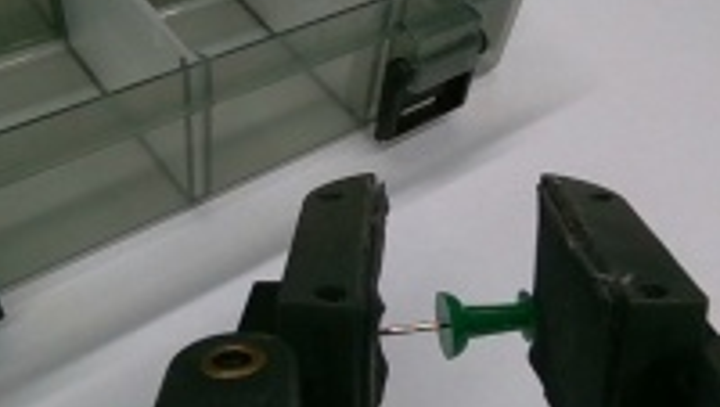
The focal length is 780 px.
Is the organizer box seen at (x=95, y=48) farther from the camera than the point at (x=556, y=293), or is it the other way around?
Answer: organizer box seen at (x=95, y=48)
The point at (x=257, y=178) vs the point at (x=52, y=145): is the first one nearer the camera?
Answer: no
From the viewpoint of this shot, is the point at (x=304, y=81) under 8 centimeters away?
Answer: no
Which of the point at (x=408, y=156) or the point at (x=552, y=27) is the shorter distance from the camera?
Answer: point at (x=408, y=156)
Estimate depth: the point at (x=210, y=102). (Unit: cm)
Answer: 15.4
